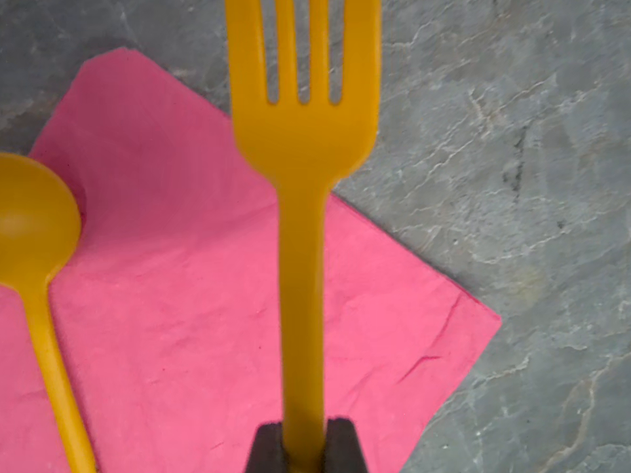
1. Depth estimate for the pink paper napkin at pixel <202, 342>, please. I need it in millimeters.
Roughly 177 millimeters
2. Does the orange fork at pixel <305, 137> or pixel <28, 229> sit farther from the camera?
Pixel <28, 229>
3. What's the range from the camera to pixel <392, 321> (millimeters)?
Roughly 203 millimeters
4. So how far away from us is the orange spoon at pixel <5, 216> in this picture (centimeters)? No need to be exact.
Roughly 14 centimeters
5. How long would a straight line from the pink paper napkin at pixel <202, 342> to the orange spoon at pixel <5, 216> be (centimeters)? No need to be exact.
Roughly 8 centimeters
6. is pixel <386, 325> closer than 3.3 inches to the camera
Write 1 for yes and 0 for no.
0
